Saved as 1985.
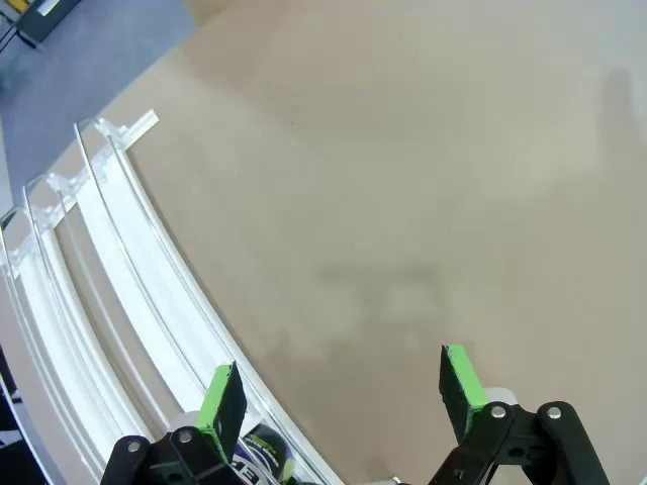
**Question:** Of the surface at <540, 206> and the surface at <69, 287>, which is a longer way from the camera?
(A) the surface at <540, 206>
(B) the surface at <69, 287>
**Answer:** (B)

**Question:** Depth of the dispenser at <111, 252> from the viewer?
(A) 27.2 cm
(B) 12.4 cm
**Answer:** (A)

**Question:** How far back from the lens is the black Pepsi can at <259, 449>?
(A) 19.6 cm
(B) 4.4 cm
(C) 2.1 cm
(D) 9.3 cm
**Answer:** (A)

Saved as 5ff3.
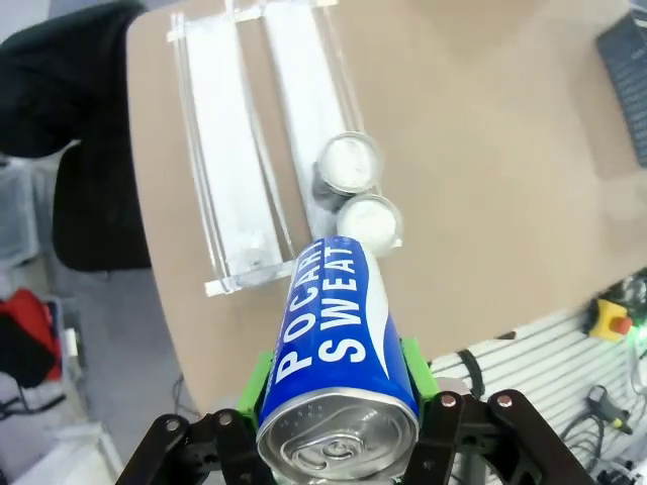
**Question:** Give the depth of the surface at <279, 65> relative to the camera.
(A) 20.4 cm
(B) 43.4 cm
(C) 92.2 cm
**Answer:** (B)

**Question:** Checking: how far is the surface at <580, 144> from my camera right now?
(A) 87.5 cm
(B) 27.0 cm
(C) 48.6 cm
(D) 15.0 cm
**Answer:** (C)

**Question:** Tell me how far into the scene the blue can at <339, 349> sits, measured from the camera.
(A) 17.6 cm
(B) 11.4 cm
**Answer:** (B)

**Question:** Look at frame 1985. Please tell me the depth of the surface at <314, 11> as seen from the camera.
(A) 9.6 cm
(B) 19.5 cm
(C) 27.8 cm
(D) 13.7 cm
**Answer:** (C)

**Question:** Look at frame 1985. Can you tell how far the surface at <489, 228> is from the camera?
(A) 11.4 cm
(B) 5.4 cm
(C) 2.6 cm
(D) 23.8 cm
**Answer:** (D)

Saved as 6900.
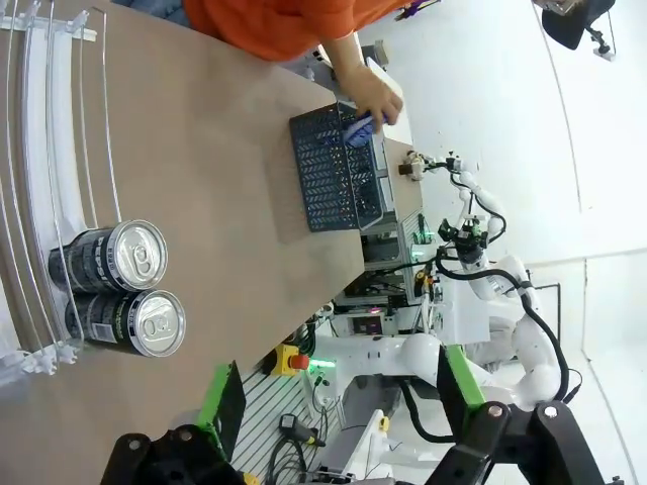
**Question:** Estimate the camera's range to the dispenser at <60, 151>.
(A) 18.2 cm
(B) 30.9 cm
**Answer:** (B)

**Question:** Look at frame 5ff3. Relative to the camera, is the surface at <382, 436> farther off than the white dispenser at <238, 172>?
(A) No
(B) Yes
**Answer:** (A)

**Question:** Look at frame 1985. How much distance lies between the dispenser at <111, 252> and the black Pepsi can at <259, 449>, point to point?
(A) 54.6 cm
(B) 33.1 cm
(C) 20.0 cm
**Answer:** (C)

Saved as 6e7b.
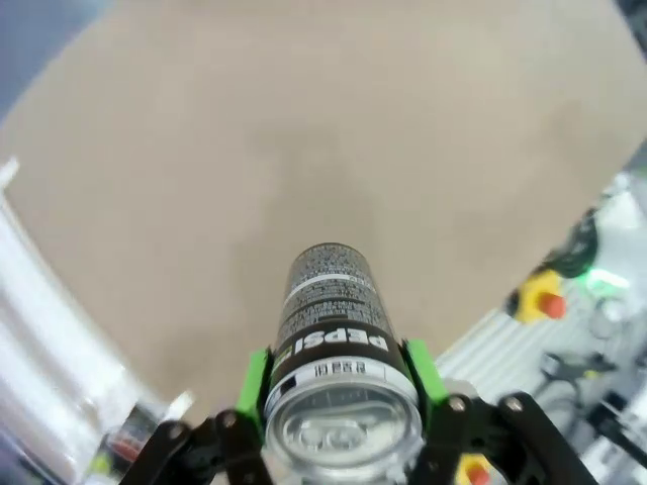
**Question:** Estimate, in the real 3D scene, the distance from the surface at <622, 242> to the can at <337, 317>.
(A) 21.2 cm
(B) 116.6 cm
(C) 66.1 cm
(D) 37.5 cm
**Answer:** (C)

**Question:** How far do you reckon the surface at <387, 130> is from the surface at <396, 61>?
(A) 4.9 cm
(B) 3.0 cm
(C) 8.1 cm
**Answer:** (C)

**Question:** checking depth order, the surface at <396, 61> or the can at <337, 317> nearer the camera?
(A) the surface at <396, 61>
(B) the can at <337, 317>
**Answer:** (B)

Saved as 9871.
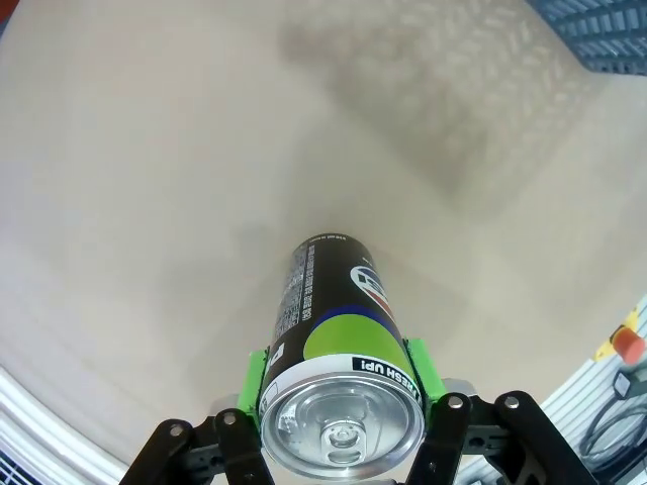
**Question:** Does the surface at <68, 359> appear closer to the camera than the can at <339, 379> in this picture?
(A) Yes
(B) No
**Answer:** (B)

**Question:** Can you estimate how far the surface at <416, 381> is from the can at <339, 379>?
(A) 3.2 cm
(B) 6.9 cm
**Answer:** (A)

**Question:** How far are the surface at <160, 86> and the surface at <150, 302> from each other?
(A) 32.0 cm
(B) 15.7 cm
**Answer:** (B)

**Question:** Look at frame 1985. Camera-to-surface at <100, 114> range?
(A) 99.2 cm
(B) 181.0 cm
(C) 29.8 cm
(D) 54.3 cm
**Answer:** (C)

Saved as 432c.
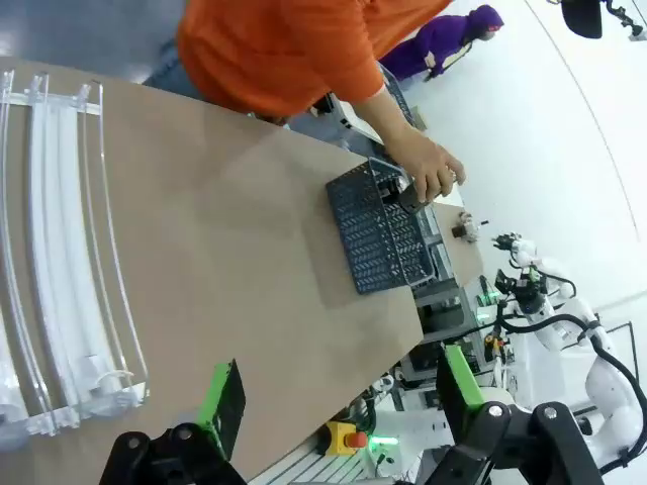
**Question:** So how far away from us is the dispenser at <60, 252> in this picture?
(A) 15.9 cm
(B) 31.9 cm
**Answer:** (B)

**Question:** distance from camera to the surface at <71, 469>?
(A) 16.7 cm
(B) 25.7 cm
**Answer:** (B)

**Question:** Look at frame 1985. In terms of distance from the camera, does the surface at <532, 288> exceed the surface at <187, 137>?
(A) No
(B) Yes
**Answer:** (A)

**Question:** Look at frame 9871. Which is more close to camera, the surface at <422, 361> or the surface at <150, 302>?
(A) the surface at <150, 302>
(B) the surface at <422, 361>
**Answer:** (B)

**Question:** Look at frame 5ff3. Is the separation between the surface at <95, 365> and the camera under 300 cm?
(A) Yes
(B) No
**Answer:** (A)

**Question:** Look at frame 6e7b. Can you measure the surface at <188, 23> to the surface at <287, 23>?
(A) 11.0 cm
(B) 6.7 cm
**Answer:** (A)

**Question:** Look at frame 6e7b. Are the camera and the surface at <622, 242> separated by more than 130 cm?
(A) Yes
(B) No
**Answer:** (B)

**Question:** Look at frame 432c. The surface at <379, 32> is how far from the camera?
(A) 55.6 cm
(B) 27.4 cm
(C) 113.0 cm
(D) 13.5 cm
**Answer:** (A)

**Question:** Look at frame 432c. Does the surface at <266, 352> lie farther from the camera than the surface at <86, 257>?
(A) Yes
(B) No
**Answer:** (A)

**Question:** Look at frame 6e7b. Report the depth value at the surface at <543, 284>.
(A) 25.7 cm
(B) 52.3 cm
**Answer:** (B)

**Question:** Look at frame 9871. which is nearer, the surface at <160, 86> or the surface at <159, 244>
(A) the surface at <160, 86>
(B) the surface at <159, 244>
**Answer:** (A)

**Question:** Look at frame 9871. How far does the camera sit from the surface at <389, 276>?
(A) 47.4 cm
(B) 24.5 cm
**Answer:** (B)

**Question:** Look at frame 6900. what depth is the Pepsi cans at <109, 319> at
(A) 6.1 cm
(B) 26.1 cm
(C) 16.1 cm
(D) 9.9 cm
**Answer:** (B)

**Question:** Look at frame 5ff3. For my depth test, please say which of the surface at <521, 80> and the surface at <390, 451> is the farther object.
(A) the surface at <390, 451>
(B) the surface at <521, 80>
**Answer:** (B)

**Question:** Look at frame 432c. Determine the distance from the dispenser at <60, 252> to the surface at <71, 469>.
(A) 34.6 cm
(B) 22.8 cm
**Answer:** (B)

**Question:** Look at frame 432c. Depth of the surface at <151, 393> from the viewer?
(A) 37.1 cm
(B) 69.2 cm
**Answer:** (A)

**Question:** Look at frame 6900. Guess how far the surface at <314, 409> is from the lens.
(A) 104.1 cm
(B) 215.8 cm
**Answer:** (A)

